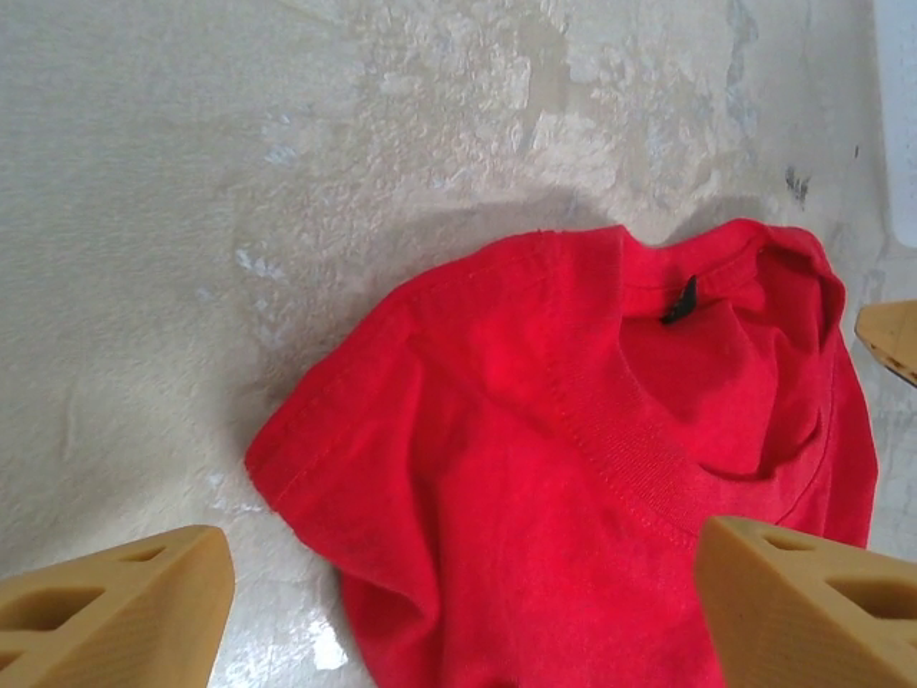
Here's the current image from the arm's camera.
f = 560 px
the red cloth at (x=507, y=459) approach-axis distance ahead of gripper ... 4 centimetres
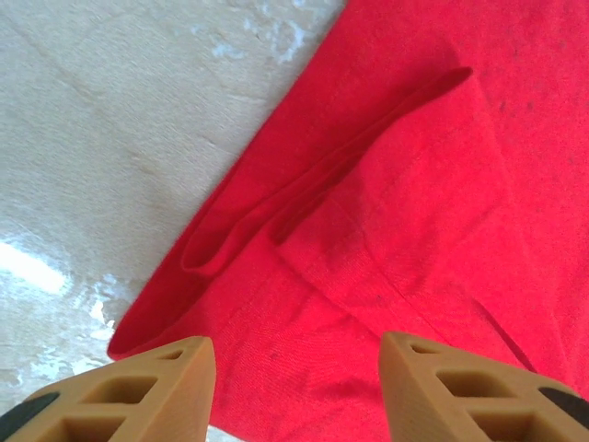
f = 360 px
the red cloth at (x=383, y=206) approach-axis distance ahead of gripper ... 6 centimetres
